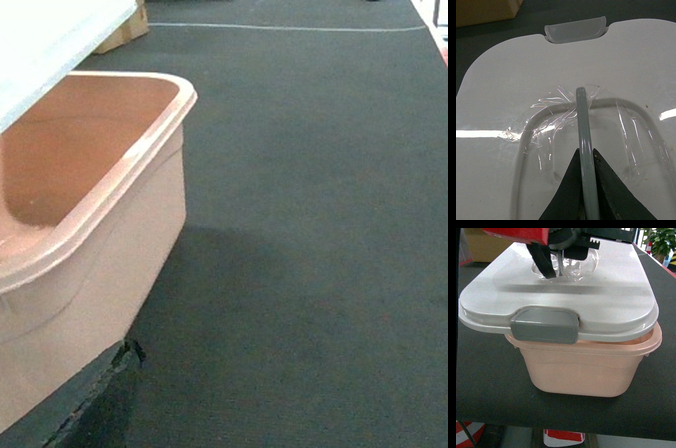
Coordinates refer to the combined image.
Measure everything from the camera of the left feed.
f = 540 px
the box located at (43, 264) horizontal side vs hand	Left
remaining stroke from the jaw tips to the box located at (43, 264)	132 mm
